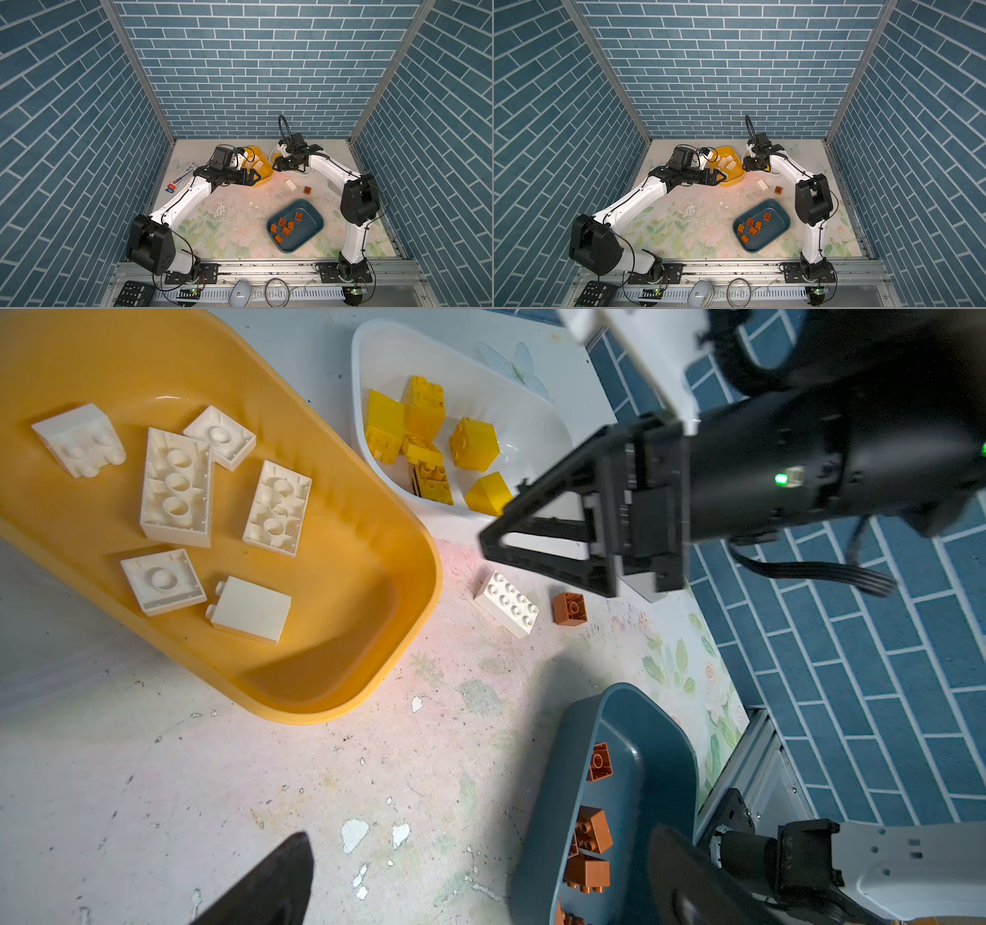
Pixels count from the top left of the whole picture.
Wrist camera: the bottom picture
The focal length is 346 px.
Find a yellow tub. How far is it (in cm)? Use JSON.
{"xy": [342, 607], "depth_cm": 28.1}
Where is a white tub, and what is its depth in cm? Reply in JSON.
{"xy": [533, 421], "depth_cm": 40.7}
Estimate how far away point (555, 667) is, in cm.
39.9
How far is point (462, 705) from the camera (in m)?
0.323
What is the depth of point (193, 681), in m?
0.223
